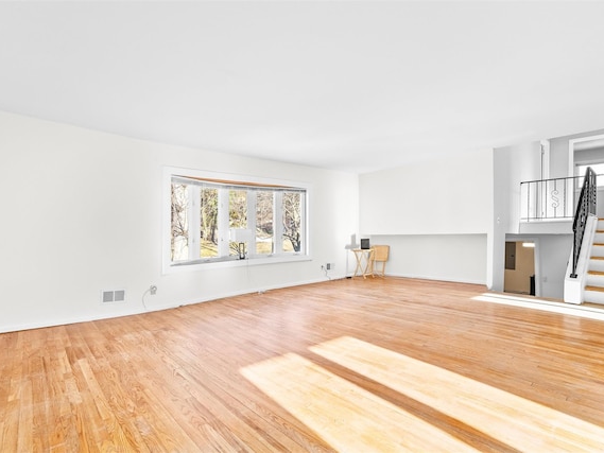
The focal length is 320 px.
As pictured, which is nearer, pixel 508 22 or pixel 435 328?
pixel 508 22

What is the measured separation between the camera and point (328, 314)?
423 centimetres

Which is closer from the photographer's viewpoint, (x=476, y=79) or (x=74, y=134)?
(x=476, y=79)

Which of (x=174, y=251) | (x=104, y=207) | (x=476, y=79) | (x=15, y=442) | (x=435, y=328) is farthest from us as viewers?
(x=174, y=251)

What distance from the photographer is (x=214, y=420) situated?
73.6 inches

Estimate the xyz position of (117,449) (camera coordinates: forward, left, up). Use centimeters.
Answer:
(164, 93, -113)

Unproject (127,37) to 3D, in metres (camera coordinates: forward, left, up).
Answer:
(2.22, 1.19, 1.29)

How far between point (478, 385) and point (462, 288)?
4.07m

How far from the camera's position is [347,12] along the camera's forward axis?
1.95 m

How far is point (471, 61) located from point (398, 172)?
14.7ft

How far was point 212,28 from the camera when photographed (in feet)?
6.96

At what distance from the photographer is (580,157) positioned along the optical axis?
8.36 metres

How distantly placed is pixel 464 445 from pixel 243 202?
16.0 ft

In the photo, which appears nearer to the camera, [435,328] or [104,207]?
[435,328]

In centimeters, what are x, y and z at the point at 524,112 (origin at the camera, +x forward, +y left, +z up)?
(372, -264, 134)

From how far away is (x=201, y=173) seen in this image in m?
5.17

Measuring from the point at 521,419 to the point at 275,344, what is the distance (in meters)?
2.02

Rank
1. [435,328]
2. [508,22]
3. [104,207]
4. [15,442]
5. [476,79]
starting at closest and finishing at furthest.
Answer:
[15,442] < [508,22] < [476,79] < [435,328] < [104,207]

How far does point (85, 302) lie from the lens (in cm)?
411

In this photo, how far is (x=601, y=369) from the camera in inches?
93.7

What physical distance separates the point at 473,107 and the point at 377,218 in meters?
3.96

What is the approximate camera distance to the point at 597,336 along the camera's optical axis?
307 centimetres

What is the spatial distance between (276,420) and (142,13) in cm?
255
